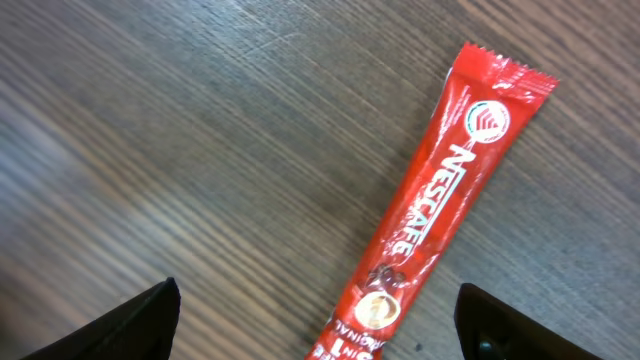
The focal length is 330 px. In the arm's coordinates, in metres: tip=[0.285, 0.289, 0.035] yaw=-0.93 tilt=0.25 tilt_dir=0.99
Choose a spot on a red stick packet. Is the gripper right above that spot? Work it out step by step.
Red stick packet: pixel (496, 91)
Going straight down, the gripper lands at: (326, 238)
Error right in the picture ≈ 0.061 m
Error up in the picture ≈ 0.062 m
Picture right, in the arm's axes = (cos(yaw), sin(yaw)) = (cos(-0.93), sin(-0.93)) = (0.598, -0.802)
Picture up, in the arm's axes = (-sin(yaw), cos(yaw)) = (0.802, 0.598)
Move = error right × picture right + error up × picture up = 0.061 × (0.598, -0.802) + 0.062 × (0.802, 0.598) = (0.086, -0.012) m
New position = tip + move = (0.285, 0.289) + (0.086, -0.012) = (0.371, 0.277) m
Distance to move = √(0.086² + (-0.012)²) = 0.087 m
Lined up (within 0.02 m)? 0.087 ≥ 0.02, so no
